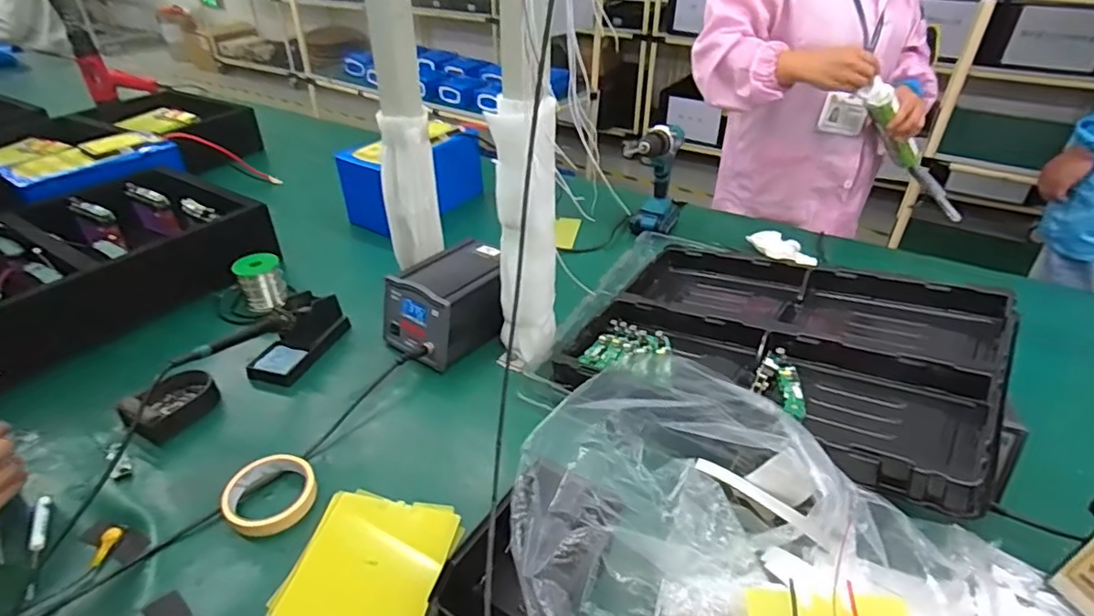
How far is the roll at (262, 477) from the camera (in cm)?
61.9
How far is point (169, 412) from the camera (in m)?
0.719
